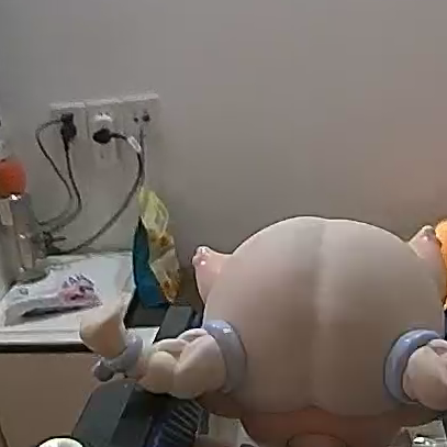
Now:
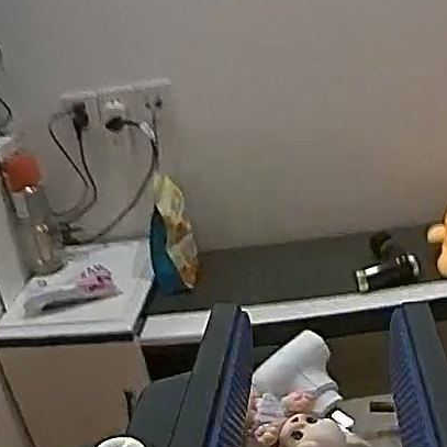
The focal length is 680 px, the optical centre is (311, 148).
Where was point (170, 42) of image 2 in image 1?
[161, 57]
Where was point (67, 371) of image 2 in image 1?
[45, 379]
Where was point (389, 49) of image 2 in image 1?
[377, 75]
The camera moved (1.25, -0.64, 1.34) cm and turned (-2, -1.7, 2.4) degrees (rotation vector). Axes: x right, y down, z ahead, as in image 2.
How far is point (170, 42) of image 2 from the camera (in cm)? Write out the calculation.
Match in image 1: (161, 57)
Lens distortion: small
Corrected for the turn = (161, 57) rotated by (2, 1.7, -2.4) degrees = (177, 39)
Parallax in x = 177 - 170 = 7 px, too small to triangulate
Depth ≈ 138.1 cm
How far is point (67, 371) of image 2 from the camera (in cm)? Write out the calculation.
Match in image 1: (45, 379)
Lens distortion: too large to triangulate
Depth ≈ 113.7 cm
